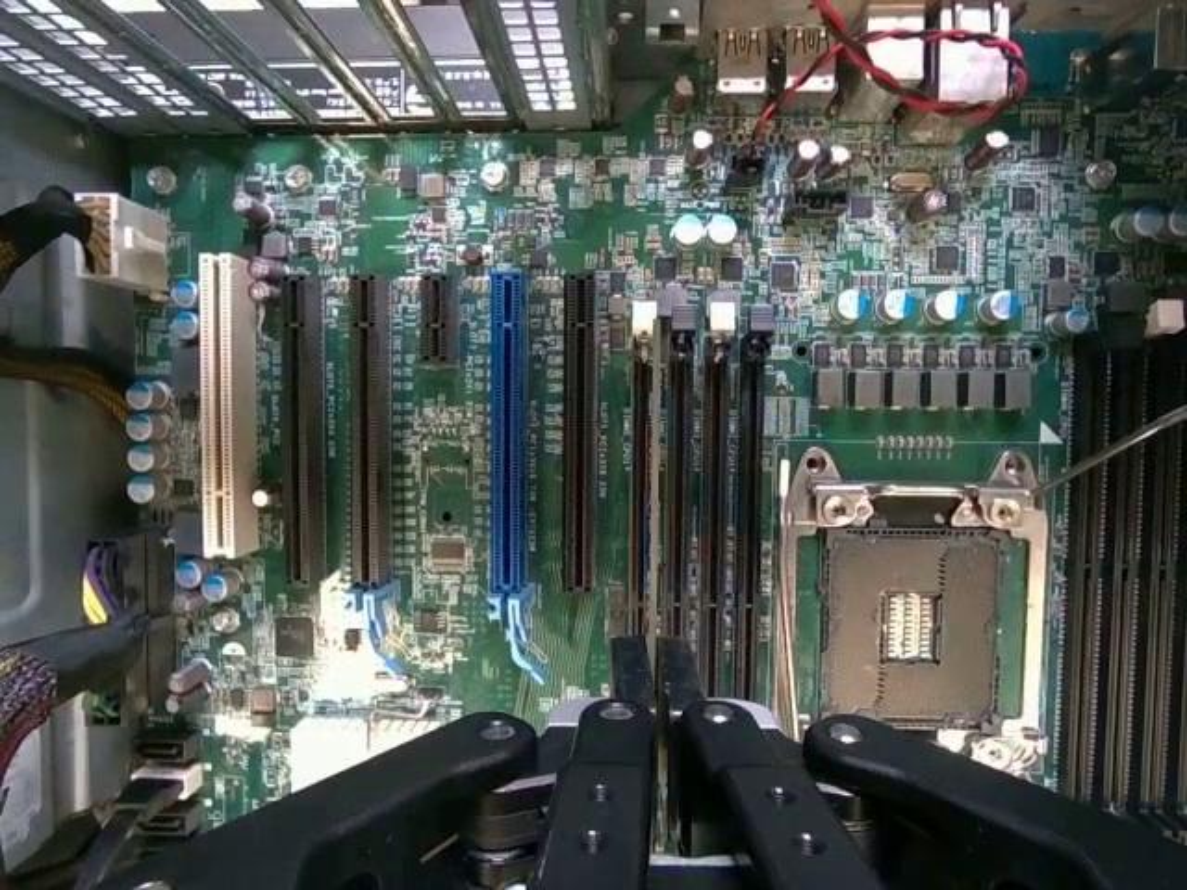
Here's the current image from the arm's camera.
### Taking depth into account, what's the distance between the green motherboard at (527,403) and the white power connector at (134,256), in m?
About 0.115 meters

